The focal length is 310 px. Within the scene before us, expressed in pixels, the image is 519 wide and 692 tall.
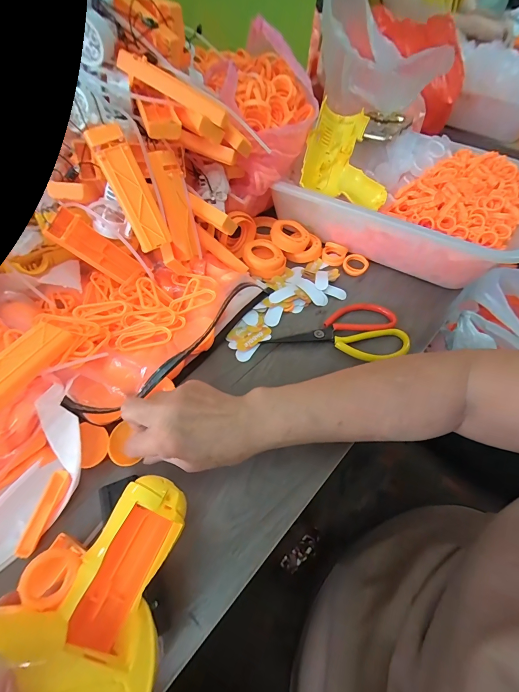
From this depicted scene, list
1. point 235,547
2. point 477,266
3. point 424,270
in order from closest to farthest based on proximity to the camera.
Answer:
1. point 235,547
2. point 477,266
3. point 424,270

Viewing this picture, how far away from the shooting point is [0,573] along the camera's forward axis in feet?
0.778

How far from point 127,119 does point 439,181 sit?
0.411 m

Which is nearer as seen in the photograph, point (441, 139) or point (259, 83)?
point (259, 83)

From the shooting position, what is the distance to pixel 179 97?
12.38 inches

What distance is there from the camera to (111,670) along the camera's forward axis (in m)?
0.145

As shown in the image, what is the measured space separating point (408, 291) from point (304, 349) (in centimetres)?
19.1

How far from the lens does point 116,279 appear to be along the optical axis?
362mm

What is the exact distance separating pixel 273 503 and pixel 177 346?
0.178 meters

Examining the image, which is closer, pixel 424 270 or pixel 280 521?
pixel 280 521

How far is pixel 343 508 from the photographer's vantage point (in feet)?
1.330

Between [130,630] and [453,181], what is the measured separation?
1.879 feet

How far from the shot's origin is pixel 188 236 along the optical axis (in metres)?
0.367

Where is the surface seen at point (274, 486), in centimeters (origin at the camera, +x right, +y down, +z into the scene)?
(1.3, 12.7, 28.5)

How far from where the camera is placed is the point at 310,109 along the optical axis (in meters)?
0.440

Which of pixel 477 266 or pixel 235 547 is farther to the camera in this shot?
pixel 477 266

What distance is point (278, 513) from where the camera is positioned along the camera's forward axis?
0.273 meters

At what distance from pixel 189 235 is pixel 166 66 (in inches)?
6.44

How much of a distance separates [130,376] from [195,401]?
0.254ft

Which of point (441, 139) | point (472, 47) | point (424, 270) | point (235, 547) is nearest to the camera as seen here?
point (235, 547)

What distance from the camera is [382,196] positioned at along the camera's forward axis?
1.446ft

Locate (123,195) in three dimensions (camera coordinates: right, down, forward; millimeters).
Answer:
(-131, -145, 302)

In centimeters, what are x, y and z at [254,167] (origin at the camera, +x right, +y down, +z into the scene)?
(-0.6, -23.4, 41.1)
